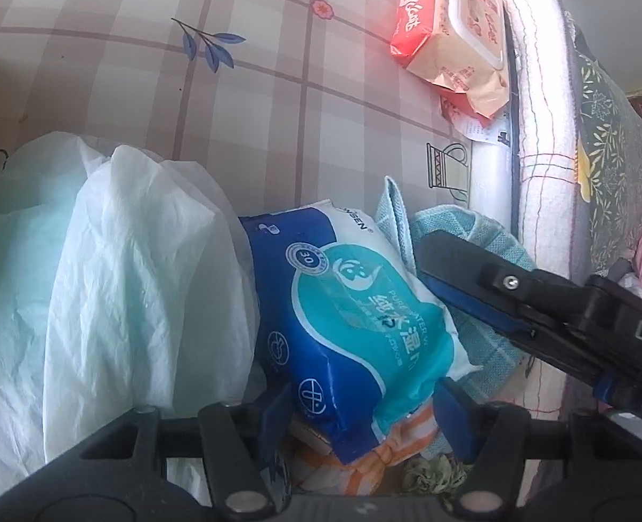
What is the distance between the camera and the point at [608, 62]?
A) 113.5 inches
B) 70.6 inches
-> B
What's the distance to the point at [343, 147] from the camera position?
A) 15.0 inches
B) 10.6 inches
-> B
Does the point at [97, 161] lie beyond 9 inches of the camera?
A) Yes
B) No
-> B
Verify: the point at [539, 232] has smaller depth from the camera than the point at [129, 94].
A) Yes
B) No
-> B
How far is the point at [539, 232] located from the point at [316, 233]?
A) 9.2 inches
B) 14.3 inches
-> A
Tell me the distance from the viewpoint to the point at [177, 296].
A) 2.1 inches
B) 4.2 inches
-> B
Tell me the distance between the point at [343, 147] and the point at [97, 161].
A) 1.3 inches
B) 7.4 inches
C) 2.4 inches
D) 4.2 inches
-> B
